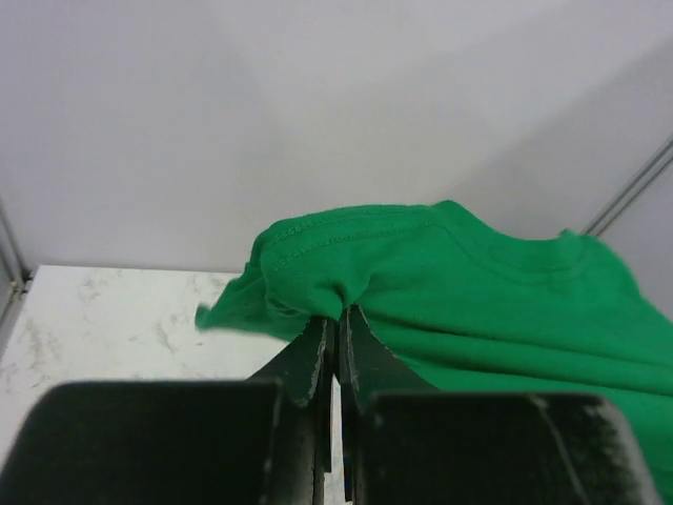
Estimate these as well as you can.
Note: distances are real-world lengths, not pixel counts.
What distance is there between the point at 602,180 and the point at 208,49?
approx 0.802m
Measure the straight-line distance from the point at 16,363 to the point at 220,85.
0.524m or so.
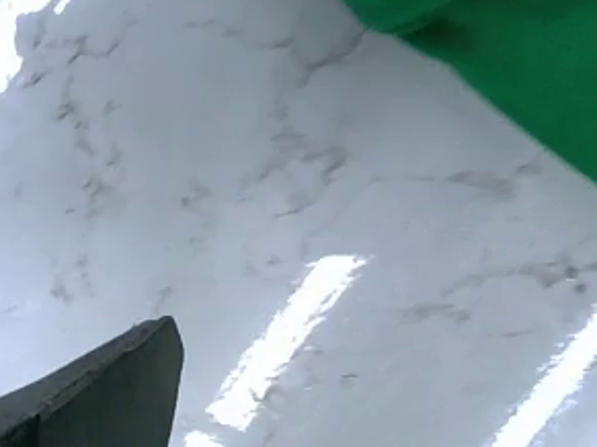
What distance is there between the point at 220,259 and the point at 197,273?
approx 0.006m
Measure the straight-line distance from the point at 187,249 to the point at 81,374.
0.066m or so.
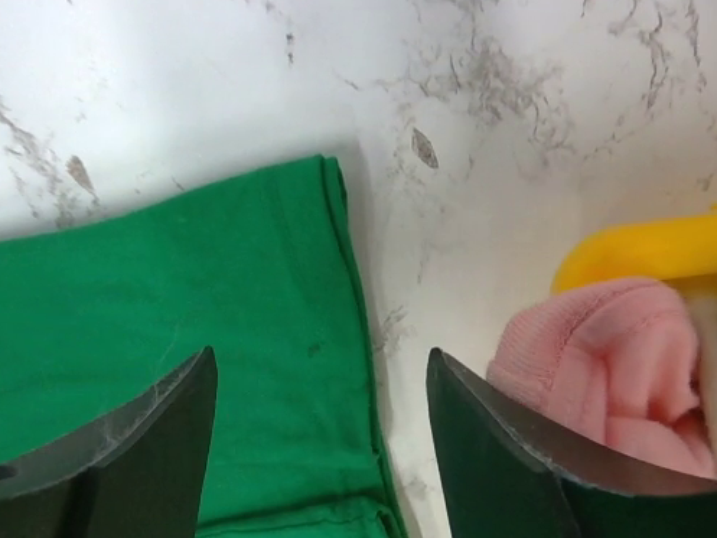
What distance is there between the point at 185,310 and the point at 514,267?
approx 0.117m
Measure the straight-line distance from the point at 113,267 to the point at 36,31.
0.090m or so.
